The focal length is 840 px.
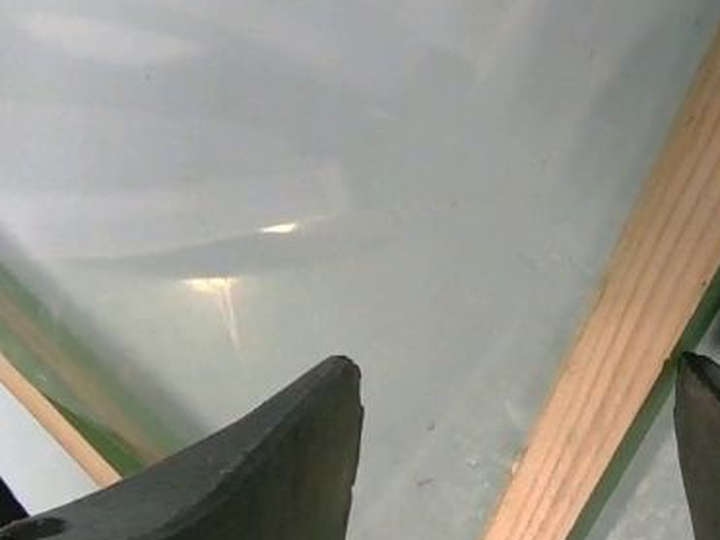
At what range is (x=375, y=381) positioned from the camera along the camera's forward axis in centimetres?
21.2

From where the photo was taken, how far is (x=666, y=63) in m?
0.134

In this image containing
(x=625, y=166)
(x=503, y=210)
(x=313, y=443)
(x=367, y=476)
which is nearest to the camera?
(x=313, y=443)

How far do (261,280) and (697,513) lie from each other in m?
0.139

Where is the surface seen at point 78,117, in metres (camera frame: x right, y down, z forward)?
(-0.082, -0.046, 0.270)

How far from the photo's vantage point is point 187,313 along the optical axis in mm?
262

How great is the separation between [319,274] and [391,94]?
5.4cm

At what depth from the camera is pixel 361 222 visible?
0.198 m

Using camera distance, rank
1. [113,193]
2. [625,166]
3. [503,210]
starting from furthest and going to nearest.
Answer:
[113,193] > [503,210] > [625,166]

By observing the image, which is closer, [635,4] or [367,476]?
[635,4]

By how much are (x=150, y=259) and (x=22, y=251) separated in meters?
0.081

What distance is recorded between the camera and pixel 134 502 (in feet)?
0.289

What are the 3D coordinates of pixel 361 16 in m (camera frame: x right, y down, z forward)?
(0.001, -0.053, 0.179)

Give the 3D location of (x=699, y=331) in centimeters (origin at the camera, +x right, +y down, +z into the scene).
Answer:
(5.5, 1.0, 12.9)

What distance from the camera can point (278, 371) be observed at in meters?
0.239

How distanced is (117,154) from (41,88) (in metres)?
0.039

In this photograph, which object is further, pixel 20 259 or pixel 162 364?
pixel 20 259

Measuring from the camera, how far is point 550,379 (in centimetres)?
17.1

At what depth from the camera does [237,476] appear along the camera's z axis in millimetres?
94

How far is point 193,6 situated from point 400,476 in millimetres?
128

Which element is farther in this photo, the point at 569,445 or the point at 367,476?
the point at 367,476

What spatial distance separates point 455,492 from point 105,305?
0.146m

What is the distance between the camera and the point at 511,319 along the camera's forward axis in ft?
0.573
